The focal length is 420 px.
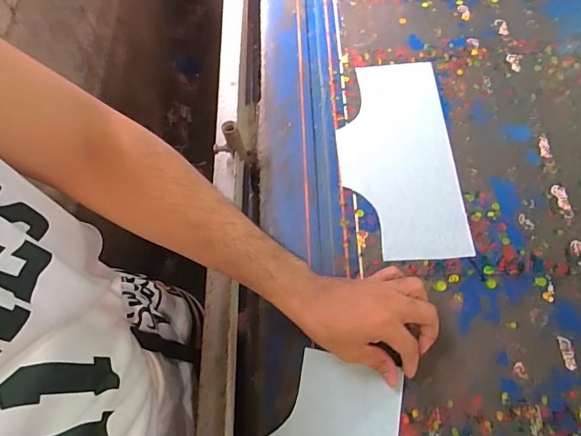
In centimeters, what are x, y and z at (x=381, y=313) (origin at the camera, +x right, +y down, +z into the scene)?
(8.6, 9.0, 39.4)

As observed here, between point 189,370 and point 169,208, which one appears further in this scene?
point 189,370

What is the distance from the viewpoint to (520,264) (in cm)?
49.0

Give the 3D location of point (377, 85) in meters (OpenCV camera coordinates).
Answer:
(0.128, -0.194, 0.614)

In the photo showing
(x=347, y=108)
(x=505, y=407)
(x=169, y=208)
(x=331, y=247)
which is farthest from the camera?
(x=347, y=108)

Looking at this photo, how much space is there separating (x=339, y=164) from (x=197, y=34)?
5.316ft

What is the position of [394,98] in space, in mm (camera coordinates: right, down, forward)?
(149, -171, 600)

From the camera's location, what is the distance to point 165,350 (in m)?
0.498

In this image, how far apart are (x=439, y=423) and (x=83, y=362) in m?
0.339

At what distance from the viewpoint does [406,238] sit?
51.0cm

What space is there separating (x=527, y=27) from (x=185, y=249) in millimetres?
634

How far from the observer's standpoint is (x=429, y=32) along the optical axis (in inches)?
26.10

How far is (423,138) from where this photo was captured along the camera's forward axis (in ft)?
1.888

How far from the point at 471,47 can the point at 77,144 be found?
587mm

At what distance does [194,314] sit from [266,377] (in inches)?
8.77

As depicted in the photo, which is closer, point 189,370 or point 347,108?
point 189,370

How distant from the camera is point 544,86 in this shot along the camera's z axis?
607mm

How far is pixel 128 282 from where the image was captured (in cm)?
50.4

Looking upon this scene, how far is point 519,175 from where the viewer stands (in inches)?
21.42

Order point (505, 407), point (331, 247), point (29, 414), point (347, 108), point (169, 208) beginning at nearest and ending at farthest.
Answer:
point (29, 414) < point (169, 208) < point (505, 407) < point (331, 247) < point (347, 108)

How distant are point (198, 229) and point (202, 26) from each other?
5.899ft

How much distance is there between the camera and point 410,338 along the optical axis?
409 mm

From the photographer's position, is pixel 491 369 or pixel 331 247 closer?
pixel 491 369
